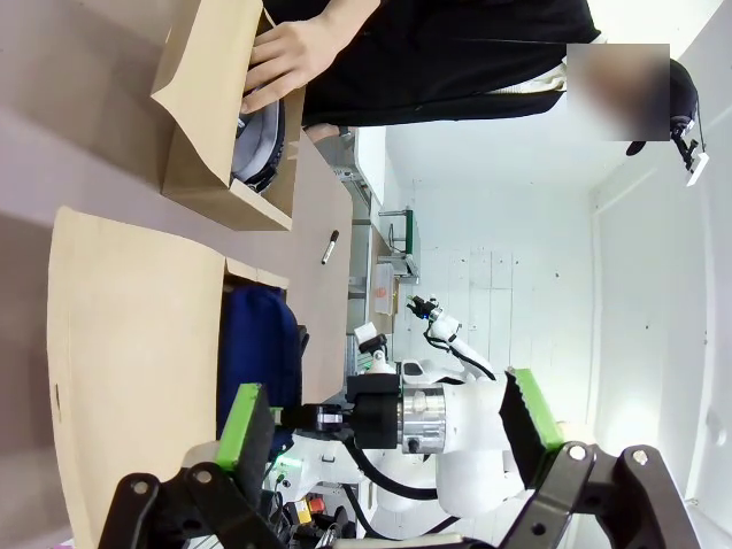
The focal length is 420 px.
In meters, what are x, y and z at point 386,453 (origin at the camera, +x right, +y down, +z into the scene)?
(0.051, 0.442, 0.967)

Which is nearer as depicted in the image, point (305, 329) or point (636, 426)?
point (305, 329)

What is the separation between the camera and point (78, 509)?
0.617 feet

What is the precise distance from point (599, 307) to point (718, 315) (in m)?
1.502

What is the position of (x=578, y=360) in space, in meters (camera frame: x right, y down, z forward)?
(1.794, 0.717, 3.158)

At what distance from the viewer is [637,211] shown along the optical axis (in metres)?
2.706

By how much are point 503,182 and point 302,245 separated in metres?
3.069

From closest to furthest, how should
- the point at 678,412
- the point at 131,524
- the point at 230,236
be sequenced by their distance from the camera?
the point at 131,524 → the point at 230,236 → the point at 678,412

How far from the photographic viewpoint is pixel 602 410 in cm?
292.1

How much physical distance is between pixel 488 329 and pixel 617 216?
145.3 cm

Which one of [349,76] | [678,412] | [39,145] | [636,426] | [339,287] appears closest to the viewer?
[39,145]

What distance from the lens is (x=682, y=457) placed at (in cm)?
181.5

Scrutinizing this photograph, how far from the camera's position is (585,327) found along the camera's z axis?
3.194 meters

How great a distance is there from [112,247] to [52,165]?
0.350ft

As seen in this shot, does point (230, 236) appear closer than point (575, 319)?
Yes

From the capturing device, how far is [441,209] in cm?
353.1

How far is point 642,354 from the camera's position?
2.481 meters

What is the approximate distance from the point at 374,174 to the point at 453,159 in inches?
70.06

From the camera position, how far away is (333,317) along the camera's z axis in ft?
3.650

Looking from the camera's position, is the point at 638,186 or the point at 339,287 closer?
the point at 339,287

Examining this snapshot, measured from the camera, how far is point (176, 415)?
312 millimetres

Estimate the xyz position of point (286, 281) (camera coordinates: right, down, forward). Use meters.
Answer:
(-0.111, 0.010, 0.575)

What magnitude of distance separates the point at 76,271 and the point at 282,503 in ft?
2.942
